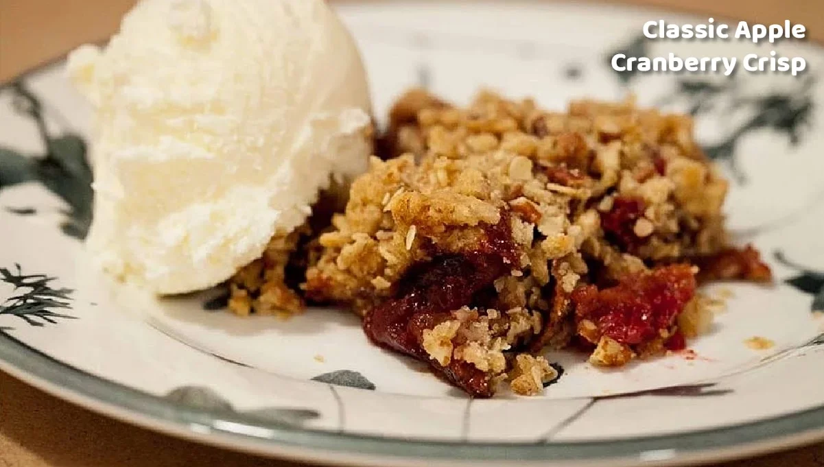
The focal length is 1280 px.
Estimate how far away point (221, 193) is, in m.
0.27
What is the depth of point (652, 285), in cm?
26.2
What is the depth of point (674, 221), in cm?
27.4
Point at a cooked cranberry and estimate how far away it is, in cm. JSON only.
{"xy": [637, 304], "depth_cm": 25.7}
